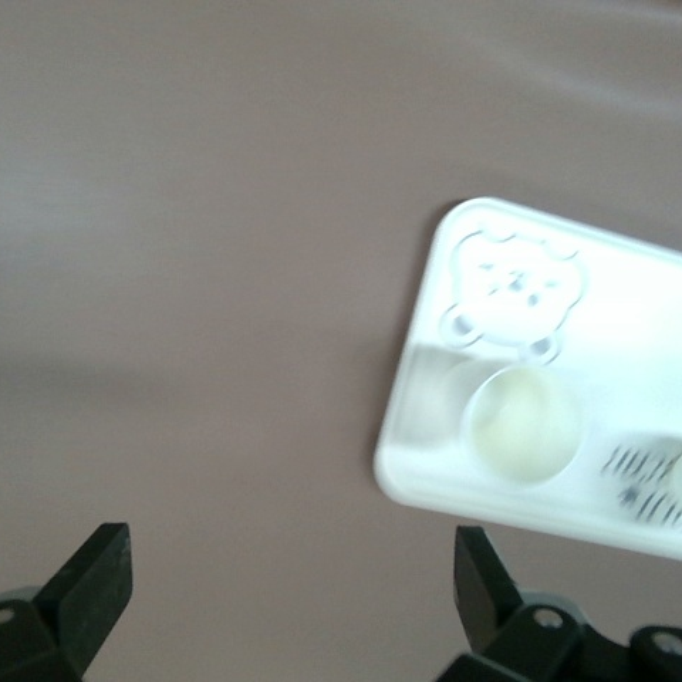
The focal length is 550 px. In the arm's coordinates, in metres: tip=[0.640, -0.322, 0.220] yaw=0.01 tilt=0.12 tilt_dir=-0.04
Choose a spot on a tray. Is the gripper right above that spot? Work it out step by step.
Tray: at (664, 307)
Spot straight below the gripper: (275, 406)
Offset right in the image ≈ 0.292 m
Offset up in the image ≈ 0.064 m
Image right, in the arm's axes = (cos(yaw), sin(yaw)) = (cos(0.01), sin(0.01)) = (1.000, 0.010)
Image up, in the arm's axes = (-sin(yaw), cos(yaw)) = (-0.010, 1.000)
Move = offset right × image right + offset up × image up = 0.292 × (1.000, 0.010) + 0.064 × (-0.010, 1.000) = (0.291, 0.067) m
Target = tip + move = (0.640, -0.322) + (0.291, 0.067) = (0.931, -0.255) m
Length of the move = √(0.291² + 0.067²) = 0.299 m
Lined up (within 0.02 m)? 0.299 ≥ 0.02, so no
